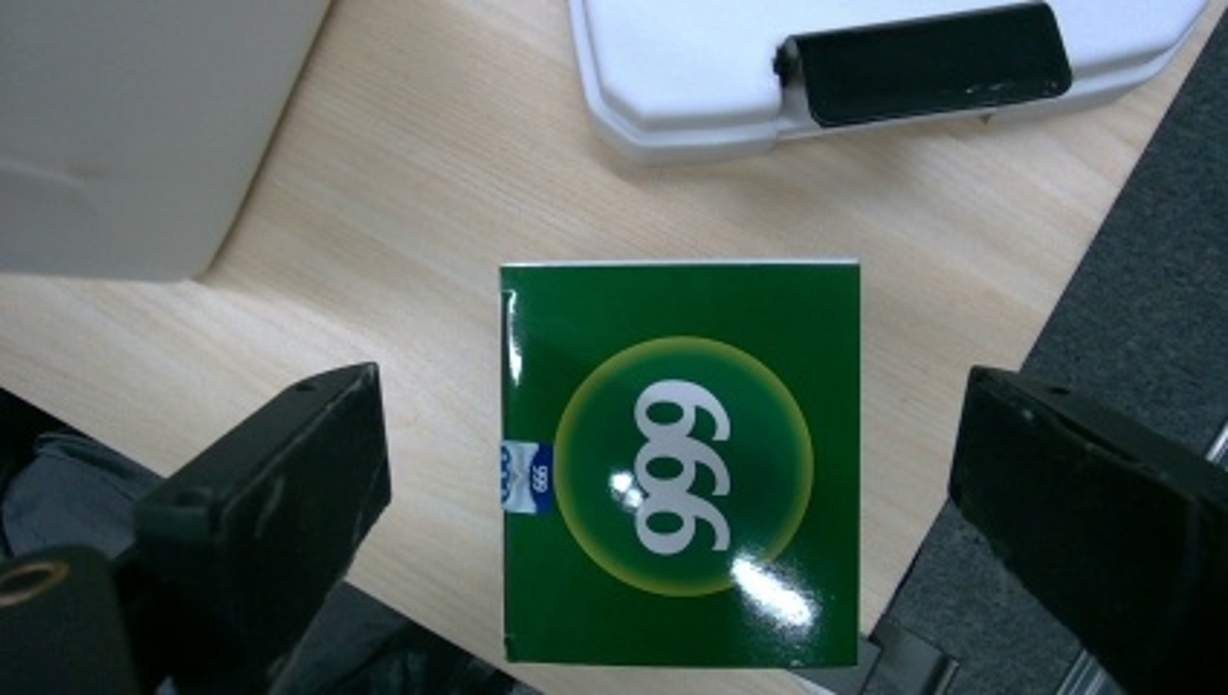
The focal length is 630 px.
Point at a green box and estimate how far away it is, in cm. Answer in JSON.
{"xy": [684, 363], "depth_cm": 13.0}
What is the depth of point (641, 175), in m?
0.21
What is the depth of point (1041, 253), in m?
0.20
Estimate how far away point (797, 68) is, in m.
0.17
